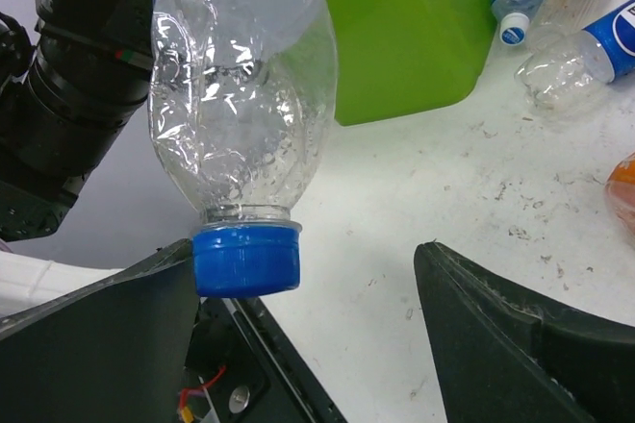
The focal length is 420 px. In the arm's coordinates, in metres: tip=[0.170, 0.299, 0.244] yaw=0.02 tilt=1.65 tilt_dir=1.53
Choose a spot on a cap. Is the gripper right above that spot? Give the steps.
Cap: pixel (244, 255)
Where the gripper would land: (309, 248)
Offset right in the image ~ 0.007 m, ignoring height (the point only appears left of the landing spot because of the viewpoint)
Offset up in the image ~ -0.028 m
Image right, in the arm's axes = (cos(yaw), sin(yaw)) = (cos(0.02), sin(0.02)) = (1.000, 0.020)
Image up, in the arm's axes = (-sin(yaw), cos(yaw)) = (-0.020, 1.000)
Move = offset right * image right + offset up * image up = 0.007 * (1.000, 0.020) + (-0.028) * (-0.020, 1.000) = (0.008, -0.028) m
Target = tip + move = (0.170, 0.299) + (0.008, -0.028) = (0.178, 0.271) m
Length of the move = sqrt(0.008**2 + (-0.028)**2) = 0.029 m
Lined up (within 0.02 m)? 0.029 >= 0.02, so no
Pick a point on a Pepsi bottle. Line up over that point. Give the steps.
Pepsi bottle: pixel (565, 73)
Where the gripper would land: (309, 248)
Offset right in the image ~ 0.142 m
Offset up in the image ~ 0.260 m
Image right, in the arm's axes = (cos(yaw), sin(yaw)) = (cos(0.02), sin(0.02)) = (1.000, 0.020)
Image up, in the arm's axes = (-sin(yaw), cos(yaw)) = (-0.020, 1.000)
Move = offset right * image right + offset up * image up = 0.142 * (1.000, 0.020) + 0.260 * (-0.020, 1.000) = (0.137, 0.263) m
Target = tip + move = (0.170, 0.299) + (0.137, 0.263) = (0.307, 0.562) m
Length of the move = sqrt(0.137**2 + 0.263**2) = 0.297 m
Lined up to begin with (within 0.02 m)? 0.297 >= 0.02, so no
